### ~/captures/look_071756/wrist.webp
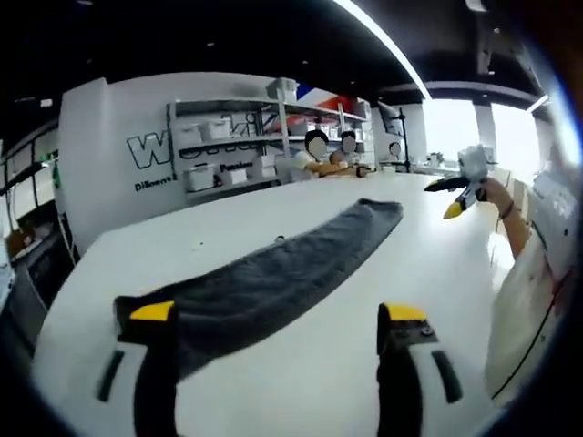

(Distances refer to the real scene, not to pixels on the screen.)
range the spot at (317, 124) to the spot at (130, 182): 3.17 m
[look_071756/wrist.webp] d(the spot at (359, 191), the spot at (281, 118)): 2.11 m
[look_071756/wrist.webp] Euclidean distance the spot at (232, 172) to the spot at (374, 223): 2.18 m
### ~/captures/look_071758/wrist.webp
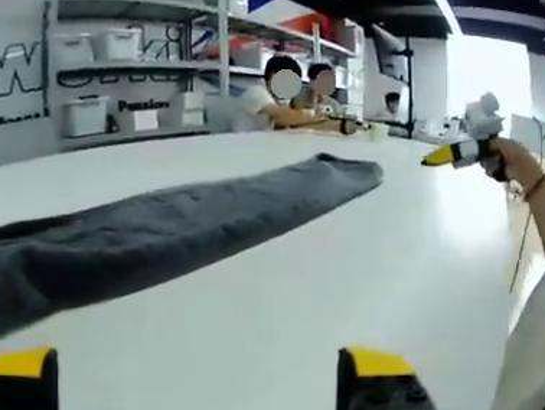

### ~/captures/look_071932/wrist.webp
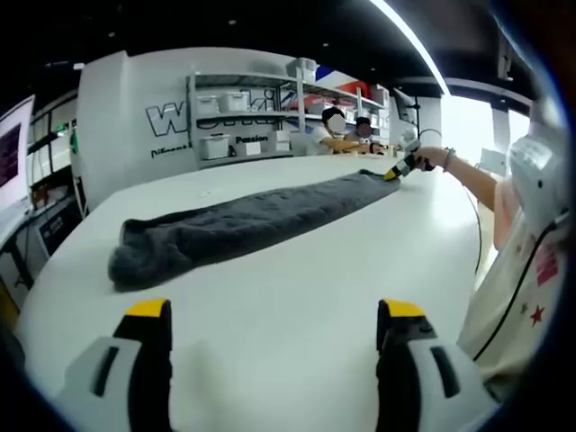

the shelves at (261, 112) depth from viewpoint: 2.16 m
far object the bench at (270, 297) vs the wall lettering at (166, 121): The wall lettering
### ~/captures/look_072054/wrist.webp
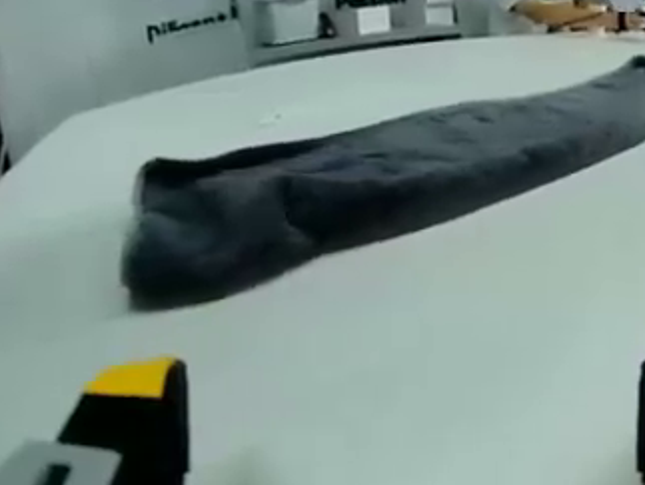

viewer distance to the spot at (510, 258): 0.22 m
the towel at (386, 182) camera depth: 0.25 m
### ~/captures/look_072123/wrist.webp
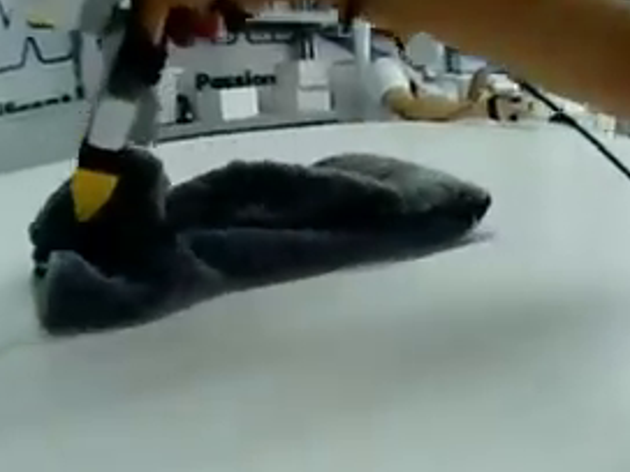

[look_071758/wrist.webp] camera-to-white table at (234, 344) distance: 0.17 m
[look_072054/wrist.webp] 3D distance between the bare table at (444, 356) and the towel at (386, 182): 0.12 m
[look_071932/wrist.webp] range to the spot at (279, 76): 2.16 m
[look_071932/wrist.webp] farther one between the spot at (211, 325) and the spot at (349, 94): The spot at (349, 94)
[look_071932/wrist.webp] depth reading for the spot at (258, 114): 2.15 m
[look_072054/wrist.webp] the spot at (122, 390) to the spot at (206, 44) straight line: 2.55 m
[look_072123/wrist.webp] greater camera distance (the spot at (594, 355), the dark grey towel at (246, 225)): The dark grey towel at (246, 225)
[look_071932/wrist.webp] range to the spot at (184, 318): 0.14 m
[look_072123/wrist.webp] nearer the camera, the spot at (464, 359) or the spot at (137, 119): The spot at (464, 359)
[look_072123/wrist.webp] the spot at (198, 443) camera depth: 0.17 m
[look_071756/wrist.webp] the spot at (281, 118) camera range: 2.51 m
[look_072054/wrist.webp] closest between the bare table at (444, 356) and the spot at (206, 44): The bare table at (444, 356)
